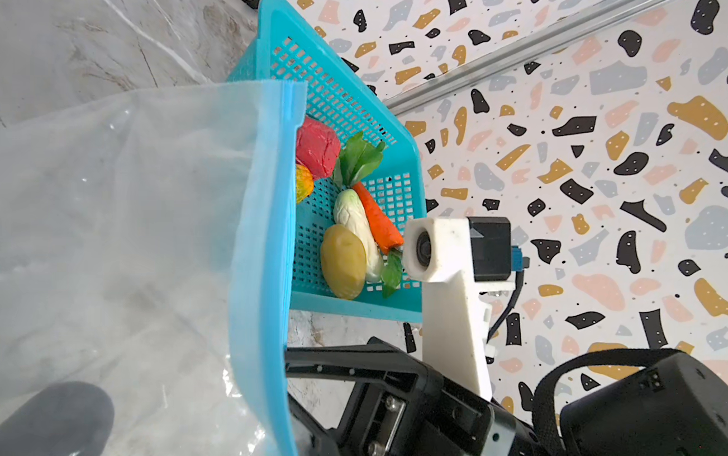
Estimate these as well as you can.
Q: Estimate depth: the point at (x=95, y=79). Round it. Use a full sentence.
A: The distance from the camera to the point at (x=95, y=79) is 28cm.
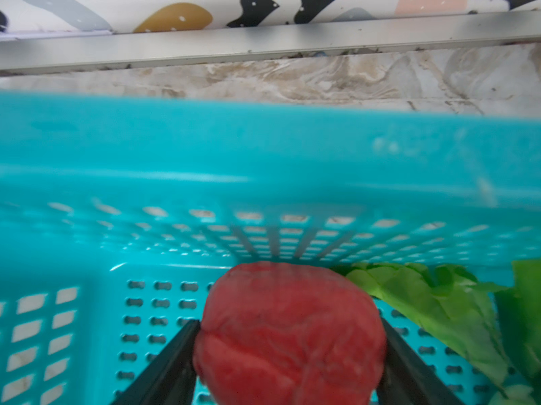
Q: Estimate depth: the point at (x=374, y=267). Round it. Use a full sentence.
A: The distance from the camera to the point at (x=374, y=267) is 12cm.
